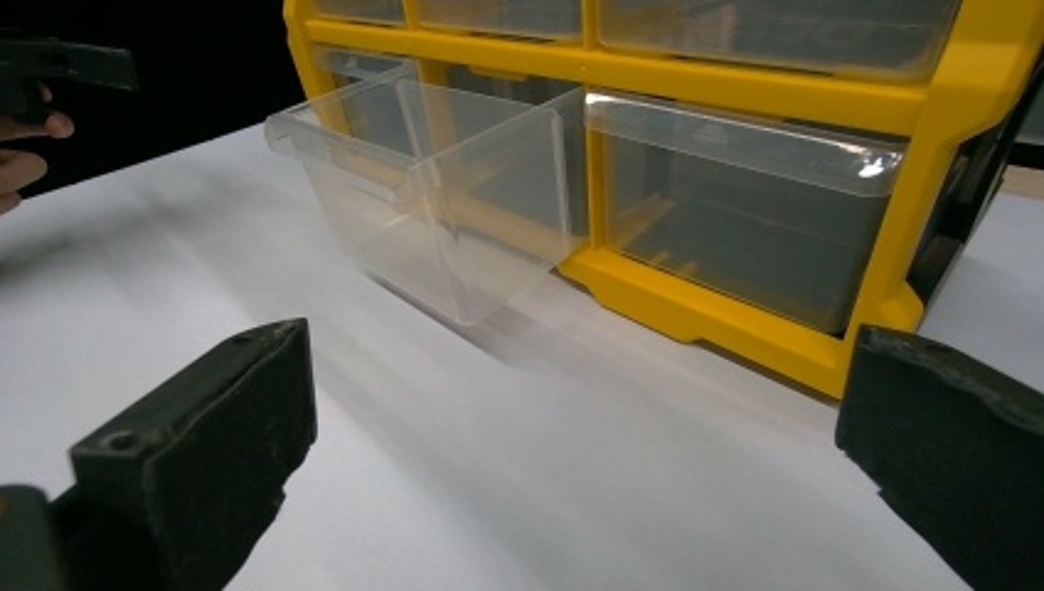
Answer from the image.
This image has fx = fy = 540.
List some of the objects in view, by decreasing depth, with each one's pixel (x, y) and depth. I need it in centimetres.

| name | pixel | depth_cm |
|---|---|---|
| clear plastic drawer | [451, 200] | 19.9 |
| clear plastic drawer | [779, 217] | 19.7 |
| yellow drawer organizer | [712, 126] | 18.9 |

